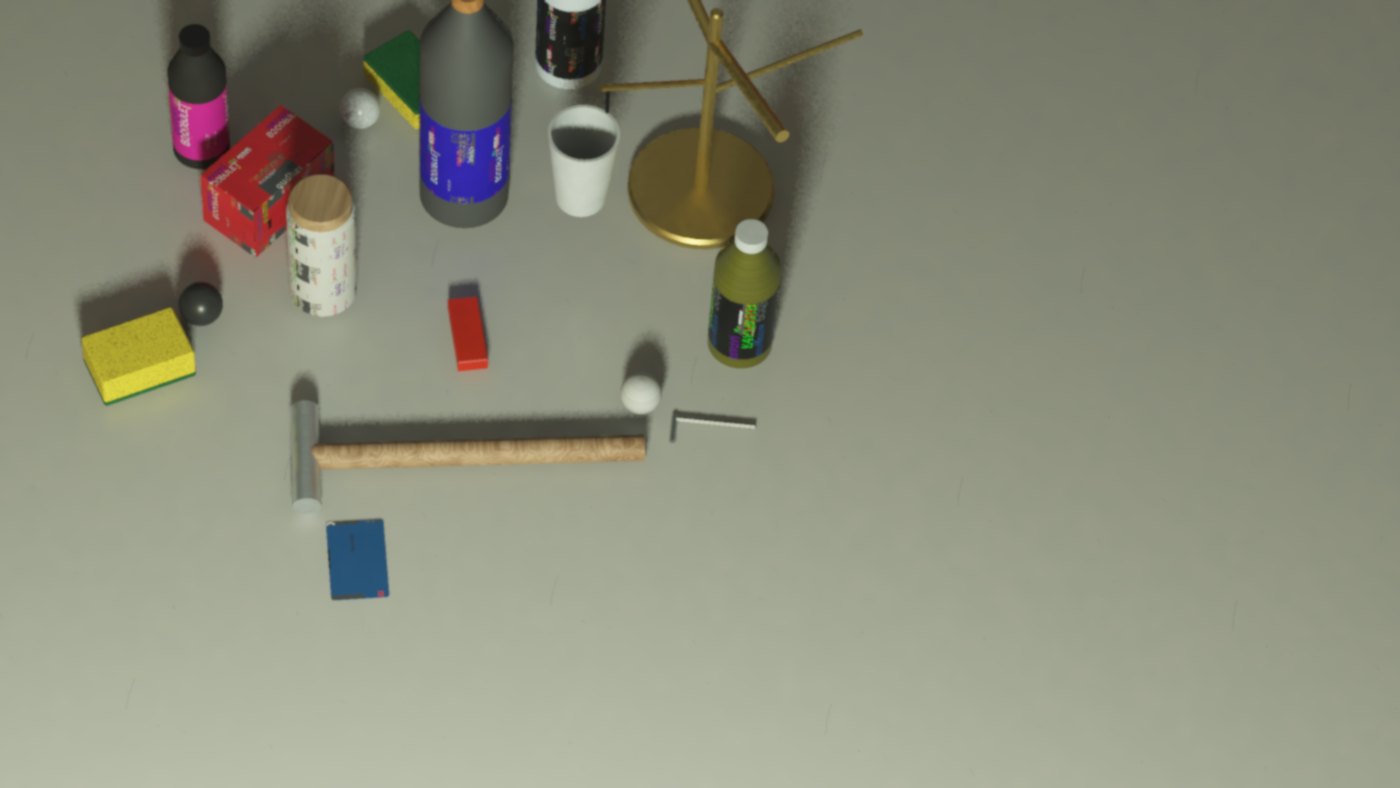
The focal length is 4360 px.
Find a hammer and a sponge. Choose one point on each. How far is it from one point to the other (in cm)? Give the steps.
Hammer: at (434, 453), depth: about 409.1 cm
Sponge: at (138, 356), depth: about 411.7 cm
Gap across the image: about 29.5 cm
Depth gap = 411.7 - 409.1 = 2.6 cm
Distance = sqrt(gap across the image^2 + depth gap^2) = sqrt(29.5^2 + 2.6^2) = 29.6 cm
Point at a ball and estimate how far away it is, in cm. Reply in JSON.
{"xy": [641, 393], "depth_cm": 412.7}
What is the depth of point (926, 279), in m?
4.266
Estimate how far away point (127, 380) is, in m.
4.109
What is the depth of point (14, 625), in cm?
398.7
